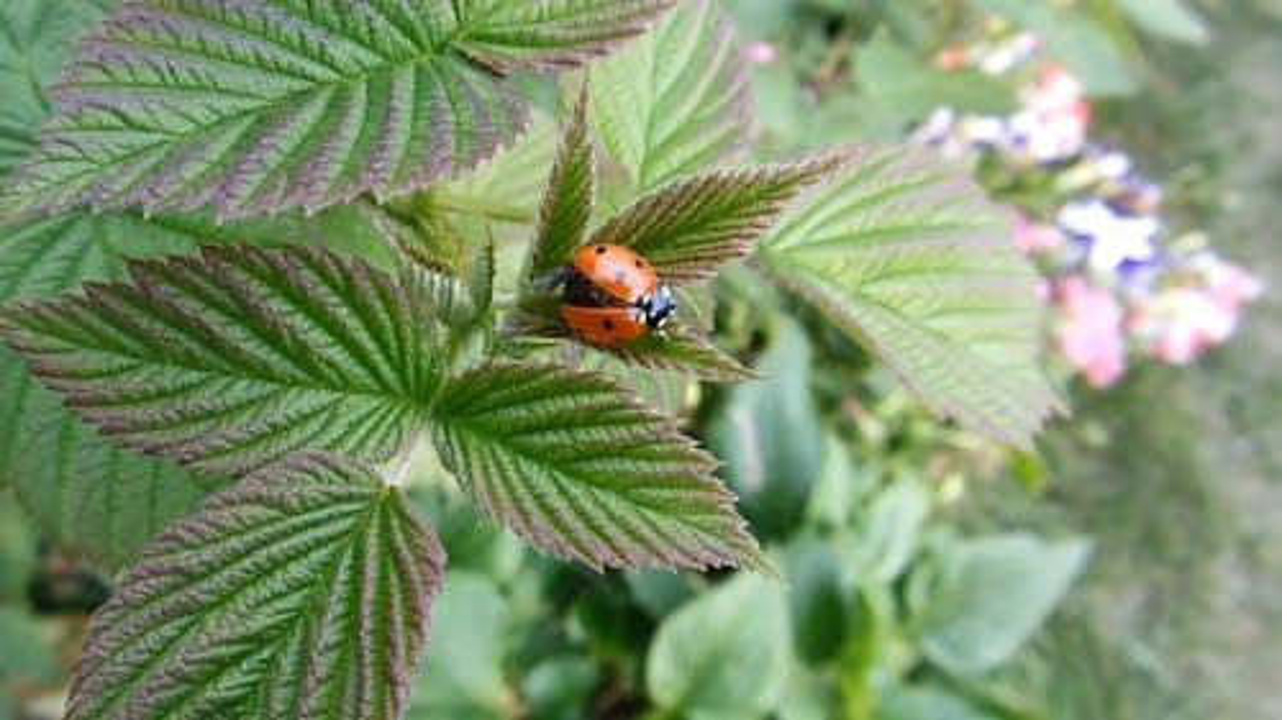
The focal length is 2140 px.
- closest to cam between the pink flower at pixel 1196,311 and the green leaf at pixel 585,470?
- The green leaf
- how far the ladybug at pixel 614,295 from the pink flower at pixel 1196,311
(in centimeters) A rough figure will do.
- About 33 centimeters
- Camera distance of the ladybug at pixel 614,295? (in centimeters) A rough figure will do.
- About 13 centimeters
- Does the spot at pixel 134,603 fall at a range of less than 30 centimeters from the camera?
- Yep
